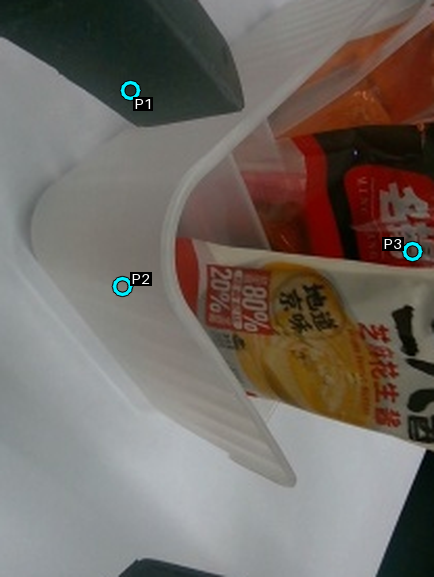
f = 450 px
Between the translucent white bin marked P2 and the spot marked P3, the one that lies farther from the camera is the spot marked P3.
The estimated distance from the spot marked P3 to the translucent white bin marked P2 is 9.7 cm.
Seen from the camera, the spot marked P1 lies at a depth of 8.1 cm.
